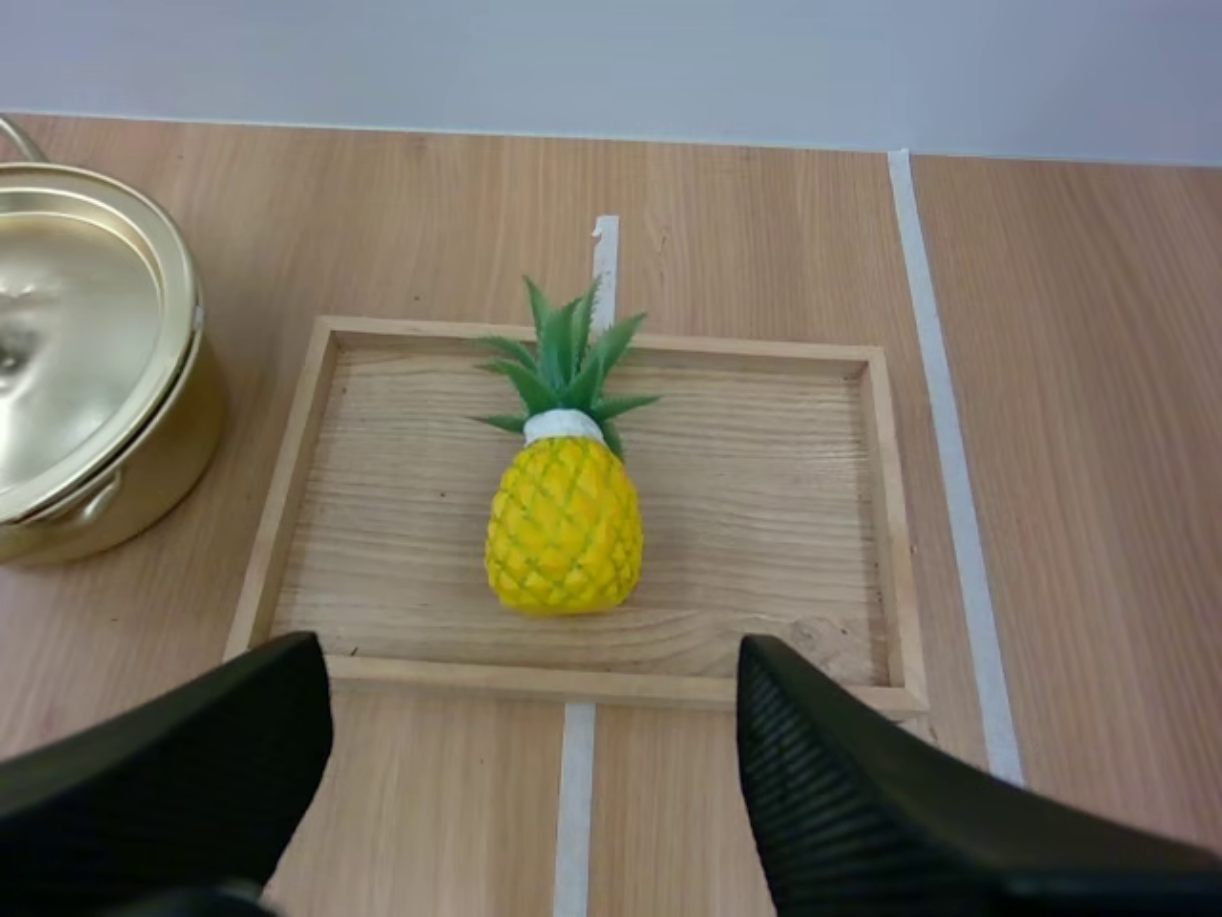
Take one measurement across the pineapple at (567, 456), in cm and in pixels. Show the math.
Real size ≈ 11.4 cm
Opposite edges: (564, 614), (571, 303)
Size in the image = sqrt((571 - 564)^2 + (614 - 303)^2) = 311 px
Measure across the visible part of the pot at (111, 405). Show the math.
Real size ≈ 15.1 cm
Opposite edges: (111, 178), (111, 545)
Size in the image = 545 - 178 = 367 px
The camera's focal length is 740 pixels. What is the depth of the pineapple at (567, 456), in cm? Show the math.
Depth = focal length * real size / size in the image = 740 * 11.4 / 311 = 27.1 cm
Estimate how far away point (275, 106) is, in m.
0.41
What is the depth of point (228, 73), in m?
0.40
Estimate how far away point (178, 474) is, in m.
0.31
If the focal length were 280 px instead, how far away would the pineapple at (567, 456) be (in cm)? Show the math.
Depth = focal length * real size / size in the image = 280 * 11.4 / 311 = 10.3 cm
